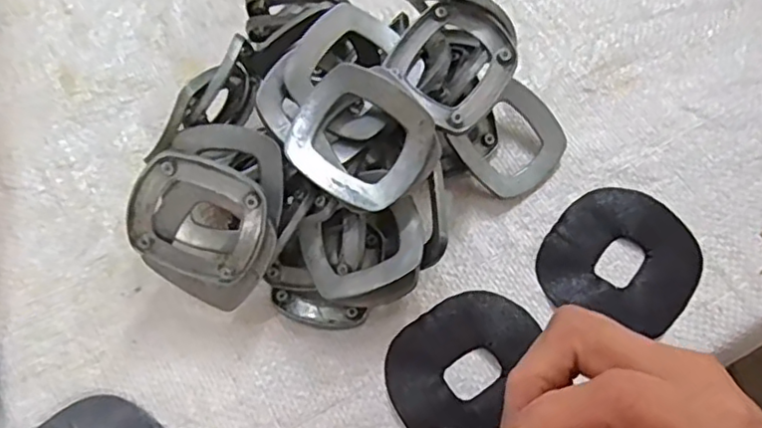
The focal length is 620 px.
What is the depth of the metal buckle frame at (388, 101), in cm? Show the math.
Edges: (314, 88), (412, 186)
Actual size ≈ 6.4 cm
Size in the image = √((412 − 314)² + (186 − 88)²) = 139 px
Depth = focal length × actual size ÷ size in the image = 620 × 6.4 ÷ 139 = 28.5 cm
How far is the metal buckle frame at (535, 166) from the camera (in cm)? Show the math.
Edges: (473, 176), (550, 110)
Actual size ≈ 5.6 cm
Size in the image = √((550 − 473)² + (176 − 110)²) = 101 px
Depth = focal length × actual size ÷ size in the image = 620 × 5.6 ÷ 101 = 34.4 cm
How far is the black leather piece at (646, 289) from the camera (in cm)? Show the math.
Edges: (546, 235), (697, 286)
Actual size ≈ 8.5 cm
Size in the image = √((697 − 546)² + (286 − 235)²) = 159 px
Depth = focal length × actual size ÷ size in the image = 620 × 8.5 ÷ 159 = 33.1 cm
